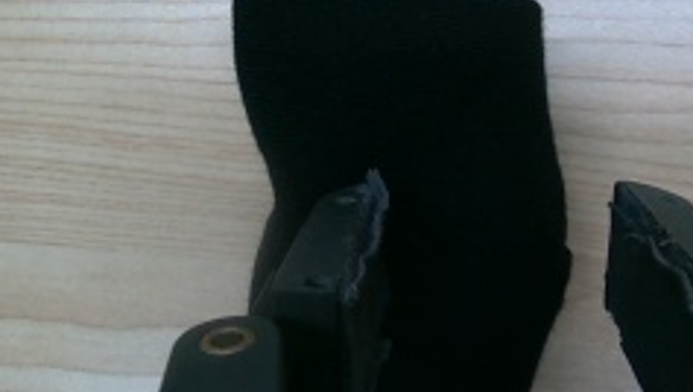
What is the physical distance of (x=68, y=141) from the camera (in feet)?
0.51

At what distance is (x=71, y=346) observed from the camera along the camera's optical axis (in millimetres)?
164

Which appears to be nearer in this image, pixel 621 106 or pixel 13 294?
pixel 621 106

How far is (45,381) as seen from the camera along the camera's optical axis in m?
0.17

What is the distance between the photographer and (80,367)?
16.4cm

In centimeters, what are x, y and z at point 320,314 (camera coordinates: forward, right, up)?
(7.0, -0.3, -1.3)

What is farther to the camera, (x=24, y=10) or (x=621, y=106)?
(x=24, y=10)

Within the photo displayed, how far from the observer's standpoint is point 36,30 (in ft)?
0.50

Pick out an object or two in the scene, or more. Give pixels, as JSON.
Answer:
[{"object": "folded black cloth", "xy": [413, 68]}]

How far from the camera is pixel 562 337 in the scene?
0.440ft

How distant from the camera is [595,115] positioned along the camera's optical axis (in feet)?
0.41

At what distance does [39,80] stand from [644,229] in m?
0.13

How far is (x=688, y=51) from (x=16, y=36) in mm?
145

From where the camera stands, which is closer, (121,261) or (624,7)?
(624,7)

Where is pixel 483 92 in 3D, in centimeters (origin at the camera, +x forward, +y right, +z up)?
(8.4, 1.9, 1.4)

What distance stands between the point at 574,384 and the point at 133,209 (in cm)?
10.7

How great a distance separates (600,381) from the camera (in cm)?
13.4

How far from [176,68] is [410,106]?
7.6cm
